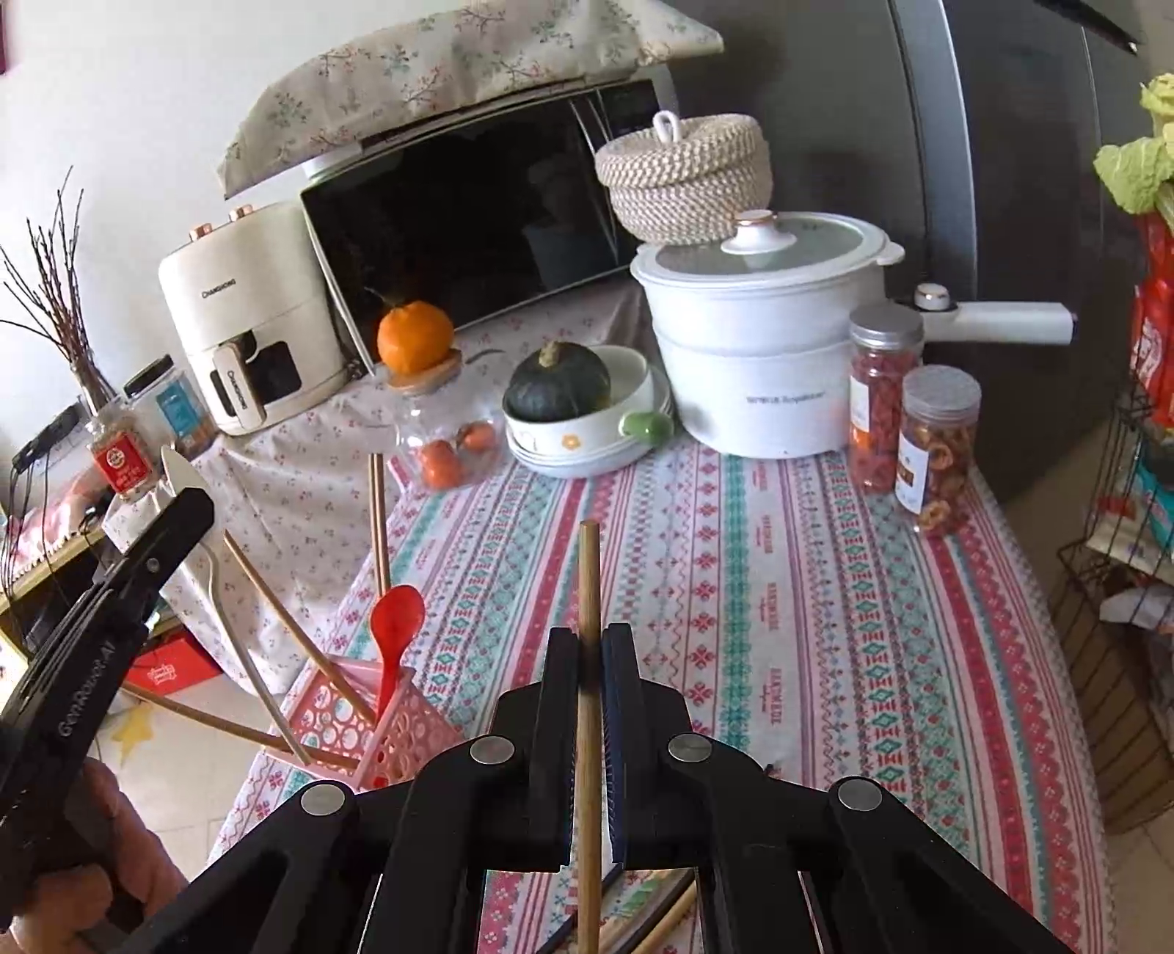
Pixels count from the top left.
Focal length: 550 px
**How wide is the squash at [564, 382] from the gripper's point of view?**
around 0.098 metres

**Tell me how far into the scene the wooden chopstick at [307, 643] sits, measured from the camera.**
around 0.288 metres

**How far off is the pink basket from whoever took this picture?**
around 0.265 metres

